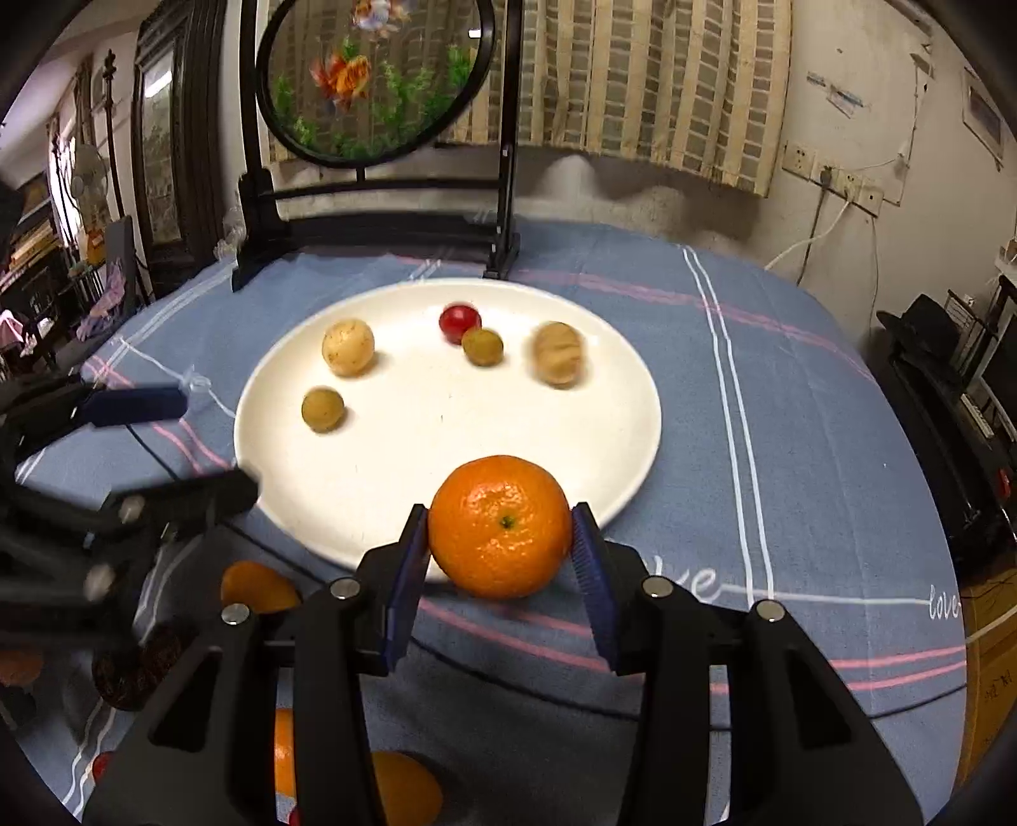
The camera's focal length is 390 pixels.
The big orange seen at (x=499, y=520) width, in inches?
1.6 inches
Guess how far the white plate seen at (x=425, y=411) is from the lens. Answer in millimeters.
242 millimeters
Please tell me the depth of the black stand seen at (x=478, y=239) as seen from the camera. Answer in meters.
0.390 meters
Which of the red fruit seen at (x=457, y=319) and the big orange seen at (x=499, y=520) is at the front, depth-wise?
the big orange
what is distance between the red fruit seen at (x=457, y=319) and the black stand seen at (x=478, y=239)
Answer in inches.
6.4 inches
